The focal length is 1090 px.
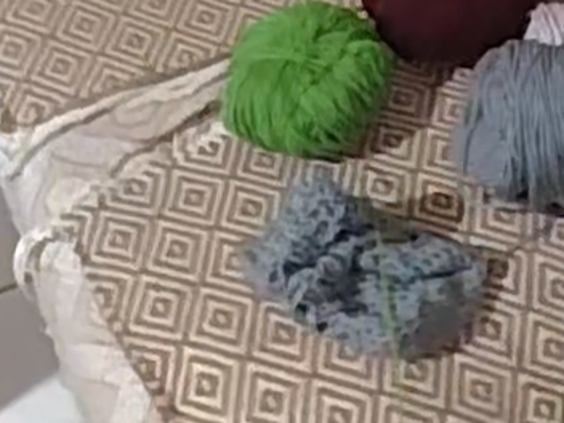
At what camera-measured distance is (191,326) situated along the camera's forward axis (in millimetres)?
580

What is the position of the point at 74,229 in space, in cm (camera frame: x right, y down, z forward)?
(-10.9, 0.9, 62.2)

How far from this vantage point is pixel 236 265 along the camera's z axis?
59.2 cm

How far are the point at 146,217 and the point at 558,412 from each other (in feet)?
0.806

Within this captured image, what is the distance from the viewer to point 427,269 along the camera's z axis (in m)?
0.560

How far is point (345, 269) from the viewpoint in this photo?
558 millimetres

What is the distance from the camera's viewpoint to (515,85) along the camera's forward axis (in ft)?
1.854

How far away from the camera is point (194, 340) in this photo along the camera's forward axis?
0.576 meters

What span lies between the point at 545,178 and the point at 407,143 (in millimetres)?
97

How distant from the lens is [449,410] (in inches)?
21.49

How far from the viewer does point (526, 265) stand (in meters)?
0.575

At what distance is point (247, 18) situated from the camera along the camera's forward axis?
699 millimetres

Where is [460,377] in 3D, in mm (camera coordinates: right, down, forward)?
(91, 84, 554)

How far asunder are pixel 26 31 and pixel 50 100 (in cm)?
6.2

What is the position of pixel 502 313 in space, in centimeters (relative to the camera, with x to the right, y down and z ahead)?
(11.5, 5.4, 56.4)
